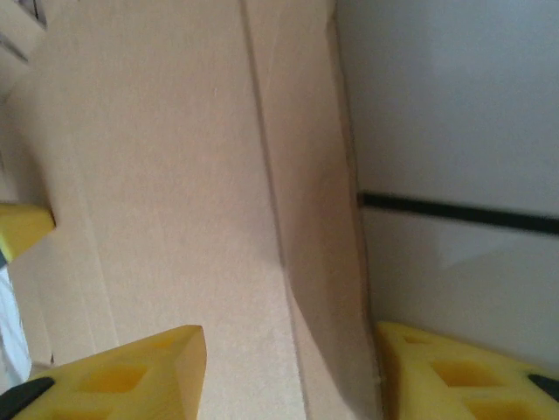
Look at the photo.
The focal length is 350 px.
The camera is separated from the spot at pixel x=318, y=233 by 4 inches.
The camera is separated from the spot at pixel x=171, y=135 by 6 inches.
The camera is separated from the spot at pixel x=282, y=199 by 4 inches.
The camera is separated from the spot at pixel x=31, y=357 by 18 inches.
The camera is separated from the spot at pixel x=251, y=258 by 5 inches.
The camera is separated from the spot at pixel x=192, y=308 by 6 inches.
